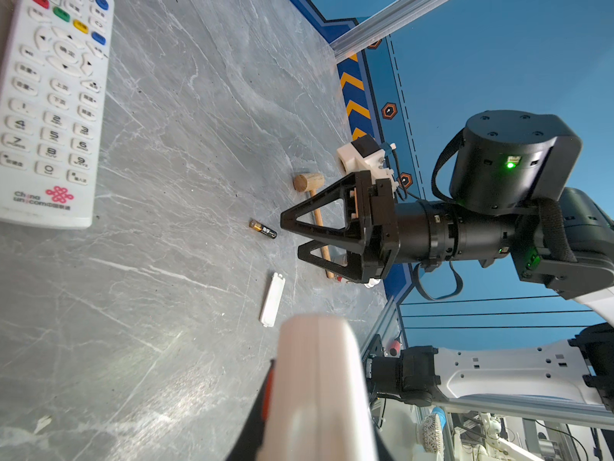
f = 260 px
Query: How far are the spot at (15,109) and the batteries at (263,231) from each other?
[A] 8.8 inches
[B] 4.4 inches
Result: [A]
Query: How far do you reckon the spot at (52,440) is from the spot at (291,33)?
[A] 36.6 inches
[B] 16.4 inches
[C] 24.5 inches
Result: [C]
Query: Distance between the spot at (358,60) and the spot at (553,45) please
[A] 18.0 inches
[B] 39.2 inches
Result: [A]
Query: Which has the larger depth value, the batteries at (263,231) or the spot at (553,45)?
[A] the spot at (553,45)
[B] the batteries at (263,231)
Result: [A]
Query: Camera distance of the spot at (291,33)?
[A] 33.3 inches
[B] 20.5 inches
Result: [B]
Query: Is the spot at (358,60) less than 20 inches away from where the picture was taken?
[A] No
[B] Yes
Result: [A]
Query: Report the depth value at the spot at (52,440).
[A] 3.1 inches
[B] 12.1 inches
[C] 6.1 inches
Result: [C]
